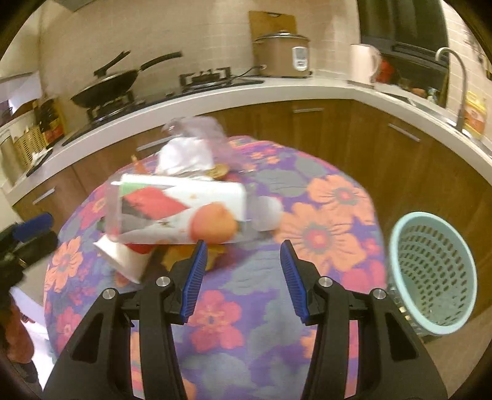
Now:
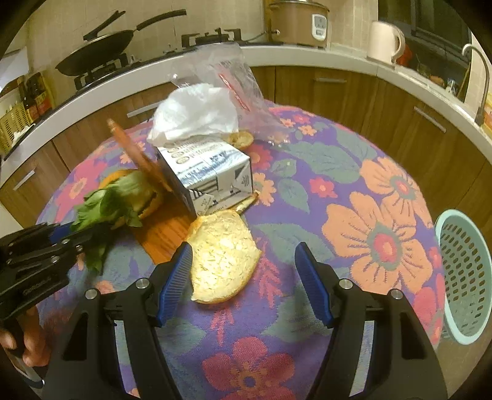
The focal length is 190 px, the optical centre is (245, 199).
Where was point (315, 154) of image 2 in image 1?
[273, 178]
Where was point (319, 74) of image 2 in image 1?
[296, 106]
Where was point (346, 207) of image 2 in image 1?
[289, 213]
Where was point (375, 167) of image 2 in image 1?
[321, 183]
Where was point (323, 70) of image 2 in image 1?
[299, 102]
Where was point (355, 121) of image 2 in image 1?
[337, 143]
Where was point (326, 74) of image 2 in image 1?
[302, 104]
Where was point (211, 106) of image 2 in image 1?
[195, 153]
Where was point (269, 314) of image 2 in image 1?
[227, 276]
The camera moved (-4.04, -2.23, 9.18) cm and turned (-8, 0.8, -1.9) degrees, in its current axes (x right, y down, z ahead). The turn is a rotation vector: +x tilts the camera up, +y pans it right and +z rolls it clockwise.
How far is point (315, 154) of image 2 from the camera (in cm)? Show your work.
In image 1: (273, 178)
Lens distortion: too large to triangulate
Depth by eye: about 21.4 cm
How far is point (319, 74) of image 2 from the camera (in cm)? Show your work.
In image 1: (296, 106)
Lens distortion: too large to triangulate
Depth by eye: about 44.0 cm
